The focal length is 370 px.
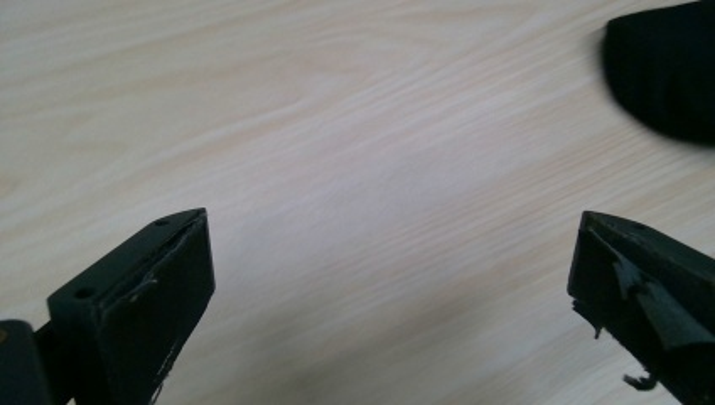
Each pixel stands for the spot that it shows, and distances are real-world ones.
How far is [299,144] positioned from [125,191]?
0.229 feet

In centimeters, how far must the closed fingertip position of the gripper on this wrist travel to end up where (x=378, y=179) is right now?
3.5

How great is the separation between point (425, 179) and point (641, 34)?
131mm

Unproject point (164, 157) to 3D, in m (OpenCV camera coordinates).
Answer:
(-0.078, -0.018, 0.147)

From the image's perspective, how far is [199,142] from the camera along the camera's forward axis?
0.150 meters

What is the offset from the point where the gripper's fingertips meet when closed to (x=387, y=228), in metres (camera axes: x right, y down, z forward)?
(0.001, 0.002, 0.023)

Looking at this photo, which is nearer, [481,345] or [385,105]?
[481,345]

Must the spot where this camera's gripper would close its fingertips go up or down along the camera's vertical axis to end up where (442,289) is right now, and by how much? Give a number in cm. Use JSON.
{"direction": "down", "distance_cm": 2.3}

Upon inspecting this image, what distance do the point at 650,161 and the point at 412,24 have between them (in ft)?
0.393

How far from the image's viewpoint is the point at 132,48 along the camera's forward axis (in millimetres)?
170

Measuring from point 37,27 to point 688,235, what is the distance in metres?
0.294

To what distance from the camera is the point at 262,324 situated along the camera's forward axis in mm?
123

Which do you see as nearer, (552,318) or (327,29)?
(552,318)

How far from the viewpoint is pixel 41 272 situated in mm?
129

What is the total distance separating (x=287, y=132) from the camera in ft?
0.501

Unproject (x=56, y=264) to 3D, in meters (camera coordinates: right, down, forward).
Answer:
(-0.108, 0.022, 0.131)

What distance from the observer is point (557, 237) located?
0.136 m

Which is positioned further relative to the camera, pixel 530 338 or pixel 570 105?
pixel 570 105

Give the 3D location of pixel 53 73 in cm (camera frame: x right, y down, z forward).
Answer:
(-13.7, -5.8, 16.3)

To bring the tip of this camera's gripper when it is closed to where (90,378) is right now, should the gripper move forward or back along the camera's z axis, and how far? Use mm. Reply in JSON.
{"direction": "back", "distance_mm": 56}

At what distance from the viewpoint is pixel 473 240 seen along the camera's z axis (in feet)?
0.444

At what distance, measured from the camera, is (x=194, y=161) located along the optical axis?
0.482 feet

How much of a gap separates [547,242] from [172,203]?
0.466 ft

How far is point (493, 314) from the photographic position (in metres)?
0.125

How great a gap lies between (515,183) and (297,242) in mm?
88
